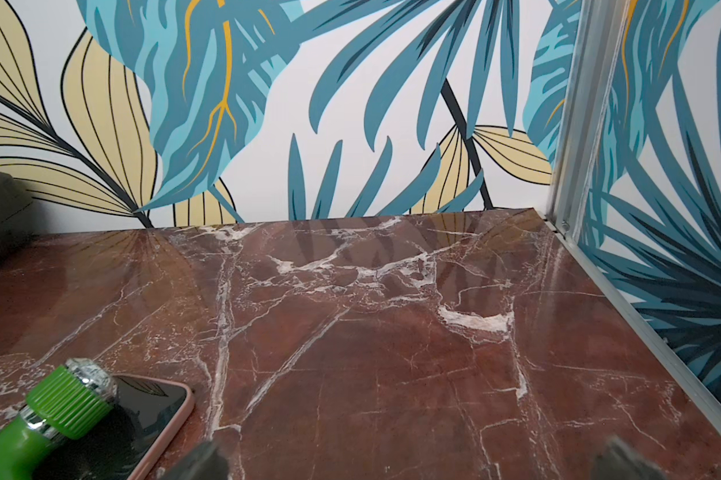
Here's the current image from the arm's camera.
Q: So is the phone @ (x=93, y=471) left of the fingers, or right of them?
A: Left.
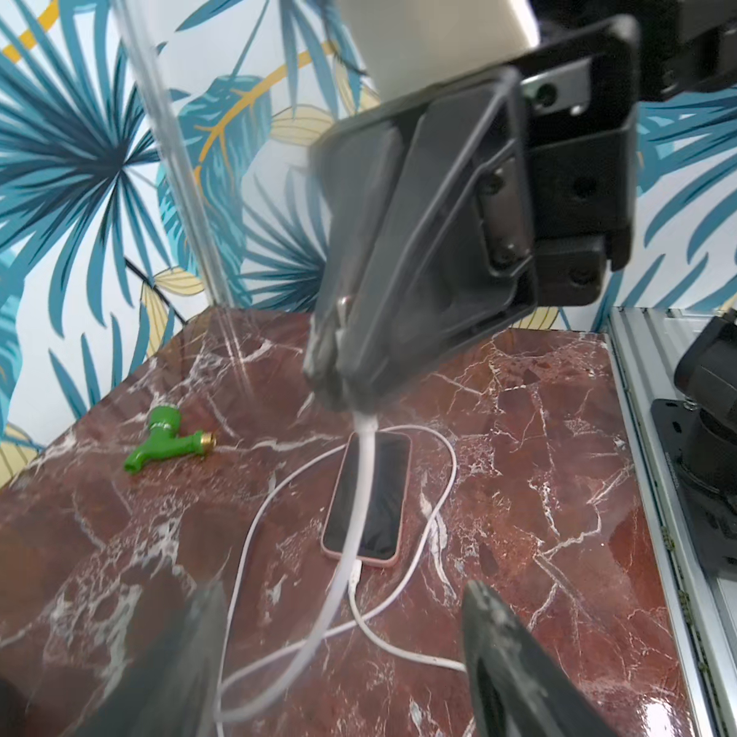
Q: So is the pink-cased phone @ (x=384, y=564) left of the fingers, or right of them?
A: Right.
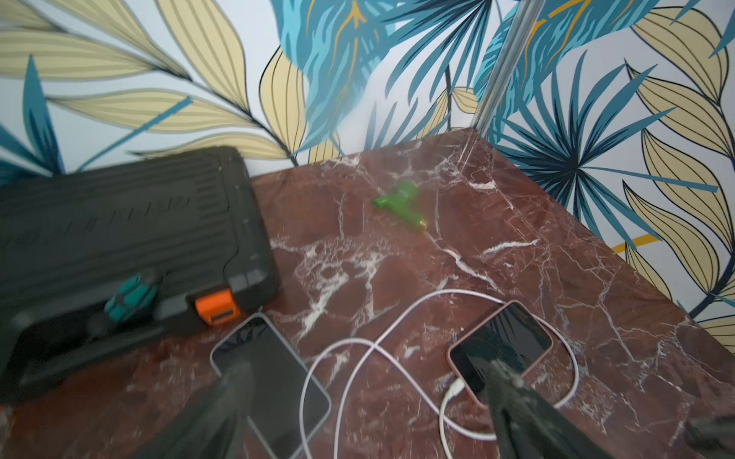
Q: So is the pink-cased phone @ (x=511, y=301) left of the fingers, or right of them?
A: Right.
